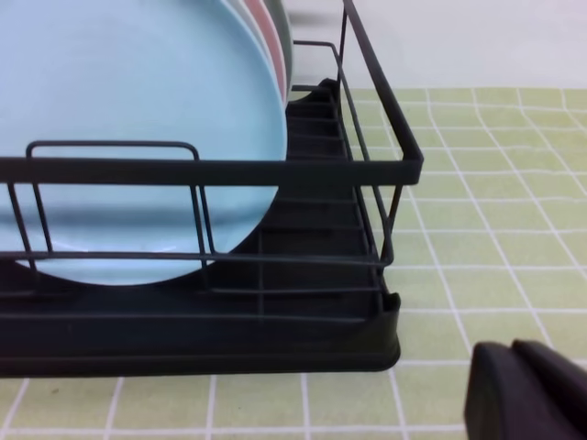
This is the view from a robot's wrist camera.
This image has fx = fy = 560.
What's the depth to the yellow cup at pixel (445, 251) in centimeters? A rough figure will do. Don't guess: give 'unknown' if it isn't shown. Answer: unknown
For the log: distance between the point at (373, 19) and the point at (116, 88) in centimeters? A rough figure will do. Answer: 30
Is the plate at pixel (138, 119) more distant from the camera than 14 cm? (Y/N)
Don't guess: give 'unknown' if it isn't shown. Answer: Y
